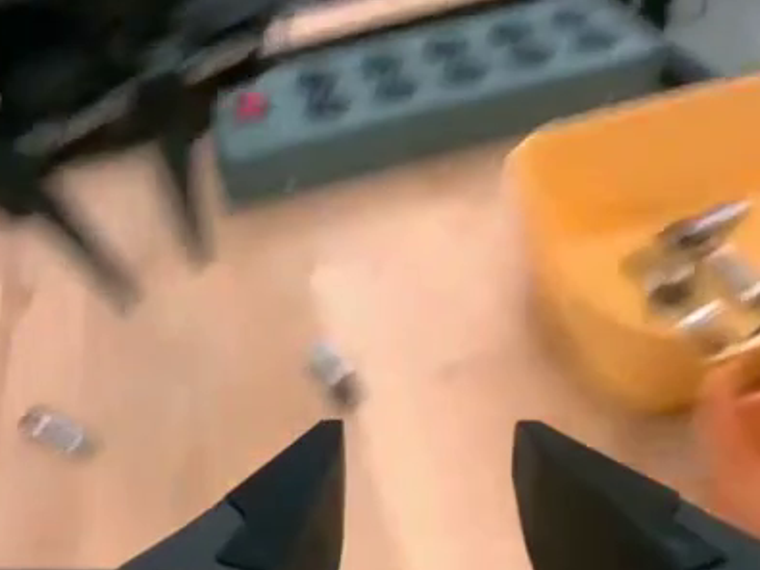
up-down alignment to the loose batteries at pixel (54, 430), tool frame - 4.1 inches down
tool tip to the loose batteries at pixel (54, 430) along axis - 7.3 inches
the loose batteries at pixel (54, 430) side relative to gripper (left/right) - left
